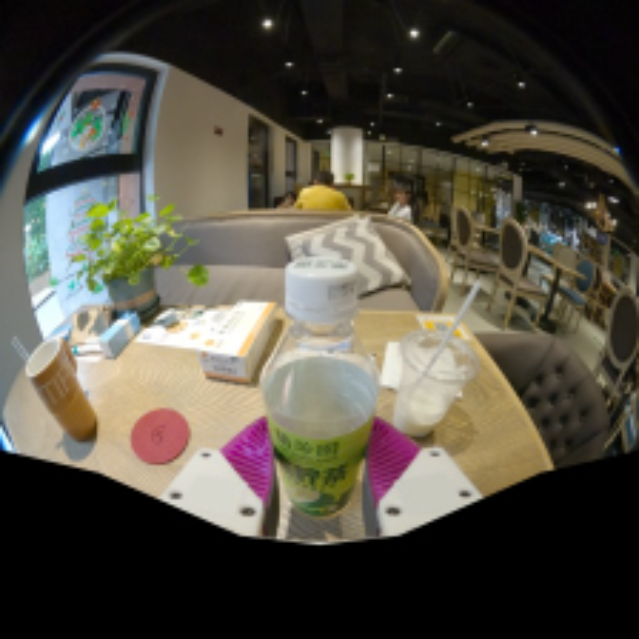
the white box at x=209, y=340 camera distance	33.1 cm.
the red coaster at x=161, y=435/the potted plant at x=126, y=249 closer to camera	The red coaster.
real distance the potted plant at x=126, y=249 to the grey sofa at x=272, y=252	105.1 cm.
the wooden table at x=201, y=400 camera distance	29.8 cm.
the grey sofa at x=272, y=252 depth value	139.6 cm.
